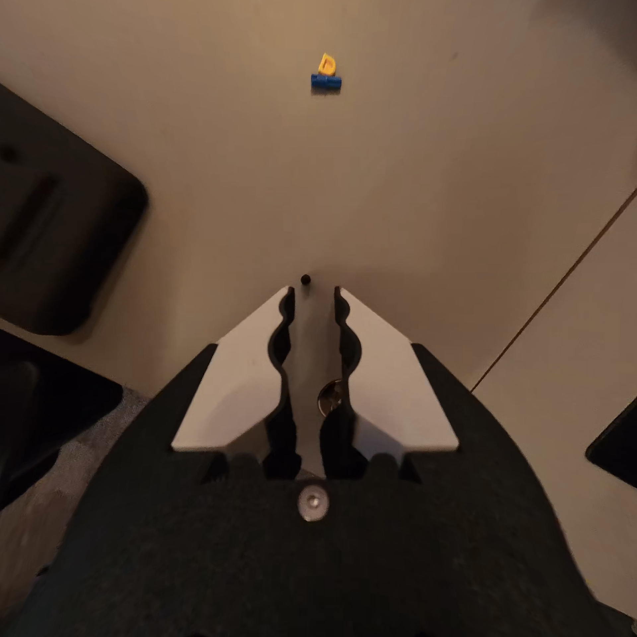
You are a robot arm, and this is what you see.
> How far is point (13, 541) away from point (447, 148), in cm?
182.6 cm
> Work out how far point (196, 582) is from point (615, 143). Give it in cm.
26.6 cm
> What distance is point (615, 143) from the camera at, in cm?
15.6 cm
> Does point (127, 173) or point (196, 582) sit farther from the camera?
point (127, 173)
> Need the farther of point (417, 414) and point (447, 148) from the camera.
point (447, 148)
